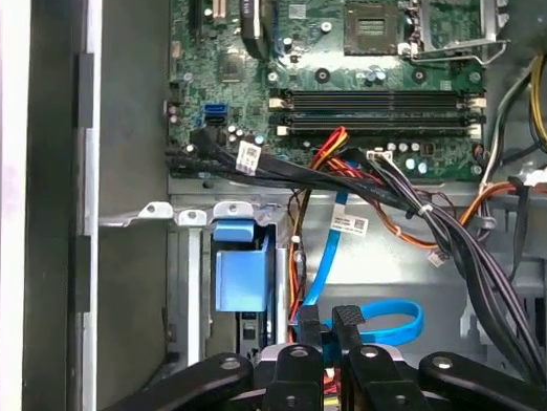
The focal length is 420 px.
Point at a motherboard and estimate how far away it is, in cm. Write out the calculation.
Position in the image: (322, 19)
Edges: (171, 39), (487, 46)
Size in pixels = sqrt((487 - 171)**2 + (46 - 39)**2) = 316 px
Physical size ~ 23.9 cm
Depth = focal length * physical size / size in pixels = 420 * 23.9 / 316 = 31.8 cm
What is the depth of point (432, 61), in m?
0.314
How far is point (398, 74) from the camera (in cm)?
32.3
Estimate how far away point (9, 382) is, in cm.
34.0
